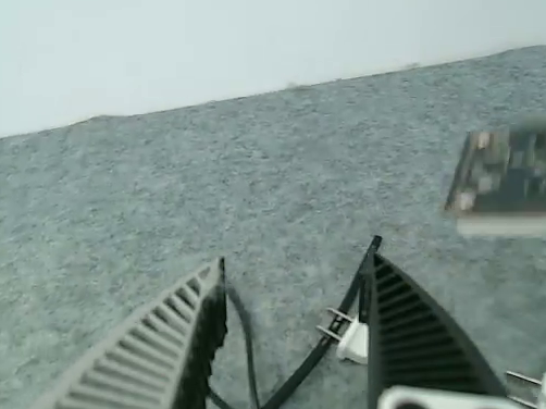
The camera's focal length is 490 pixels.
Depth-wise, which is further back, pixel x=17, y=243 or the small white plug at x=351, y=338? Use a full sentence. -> Of pixel x=17, y=243 and the small white plug at x=351, y=338, the one farther from the camera is pixel x=17, y=243.
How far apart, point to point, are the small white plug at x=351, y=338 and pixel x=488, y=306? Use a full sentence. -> From the small white plug at x=351, y=338 to pixel x=488, y=306 it is 0.078m.
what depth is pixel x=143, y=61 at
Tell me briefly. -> In this image, the depth of pixel x=143, y=61 is roughly 0.430m.
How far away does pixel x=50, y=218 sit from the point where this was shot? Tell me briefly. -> Measured from the camera, pixel x=50, y=218 is 0.354m away.
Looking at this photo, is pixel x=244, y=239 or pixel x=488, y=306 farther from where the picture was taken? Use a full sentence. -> Looking at pixel x=244, y=239 and pixel x=488, y=306, the one further back is pixel x=244, y=239.
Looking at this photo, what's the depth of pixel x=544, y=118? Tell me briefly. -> In this image, the depth of pixel x=544, y=118 is roughly 0.387m.
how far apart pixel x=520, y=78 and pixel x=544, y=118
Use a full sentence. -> The segment joining pixel x=520, y=78 and pixel x=544, y=118 has a length of 0.065m.
